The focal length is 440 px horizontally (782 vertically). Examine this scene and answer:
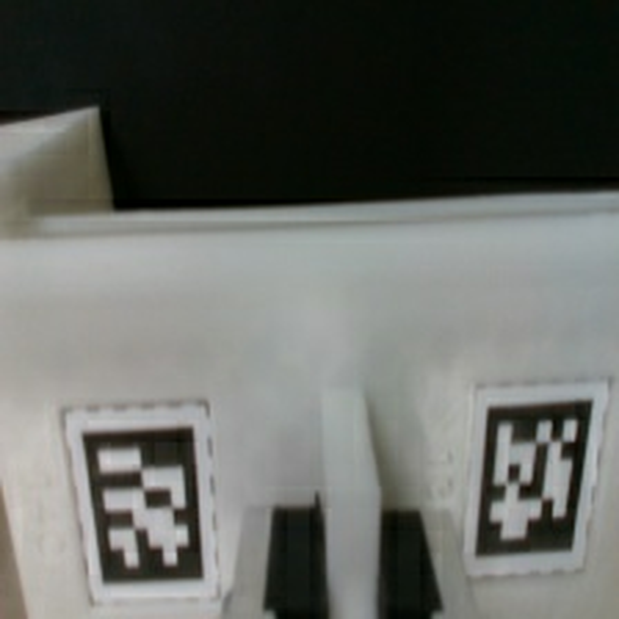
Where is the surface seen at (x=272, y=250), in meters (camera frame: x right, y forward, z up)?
(-0.009, 0.098, 0.007)

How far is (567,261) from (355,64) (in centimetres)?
6.3

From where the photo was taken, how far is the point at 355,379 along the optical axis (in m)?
0.106

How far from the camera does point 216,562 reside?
0.380 ft

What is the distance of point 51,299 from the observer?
0.098 meters

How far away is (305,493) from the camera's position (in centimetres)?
11.2

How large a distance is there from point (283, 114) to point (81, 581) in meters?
0.090

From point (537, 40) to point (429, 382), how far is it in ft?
0.241

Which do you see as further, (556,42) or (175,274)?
(556,42)

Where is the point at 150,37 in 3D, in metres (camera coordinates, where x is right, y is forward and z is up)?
(-0.044, 0.118, 0.041)

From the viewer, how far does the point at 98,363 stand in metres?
0.102

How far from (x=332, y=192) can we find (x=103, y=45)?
67 millimetres

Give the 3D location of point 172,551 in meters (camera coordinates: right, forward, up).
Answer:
(-0.037, 0.115, -0.036)

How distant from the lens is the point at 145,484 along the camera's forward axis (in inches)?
4.34

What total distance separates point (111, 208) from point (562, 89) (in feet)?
0.452

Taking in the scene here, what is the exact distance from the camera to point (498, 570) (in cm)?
12.0

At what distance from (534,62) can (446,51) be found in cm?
2.9

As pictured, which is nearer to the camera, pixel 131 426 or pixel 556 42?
pixel 131 426

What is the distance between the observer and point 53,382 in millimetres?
103

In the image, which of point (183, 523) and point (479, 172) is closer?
point (183, 523)

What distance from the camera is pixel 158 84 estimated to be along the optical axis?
0.121m
